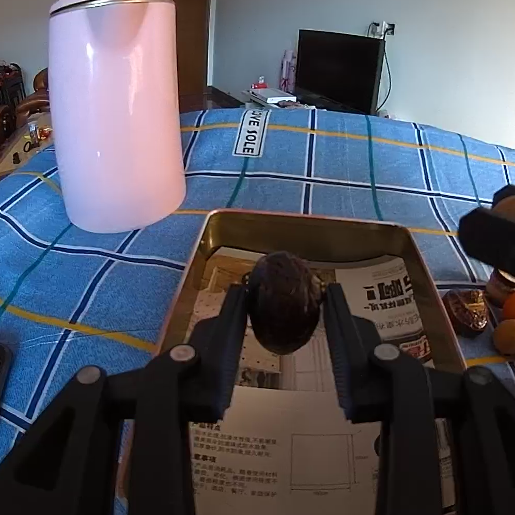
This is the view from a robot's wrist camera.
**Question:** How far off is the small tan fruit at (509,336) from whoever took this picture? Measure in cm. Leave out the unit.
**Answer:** 17.0

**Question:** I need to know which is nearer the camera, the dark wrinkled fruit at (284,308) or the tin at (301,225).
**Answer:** dark wrinkled fruit

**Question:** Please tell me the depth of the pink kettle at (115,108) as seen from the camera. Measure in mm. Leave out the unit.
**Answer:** 217

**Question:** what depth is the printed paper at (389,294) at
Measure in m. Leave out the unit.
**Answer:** 0.217

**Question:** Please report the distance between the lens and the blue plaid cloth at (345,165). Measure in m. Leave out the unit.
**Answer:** 0.382

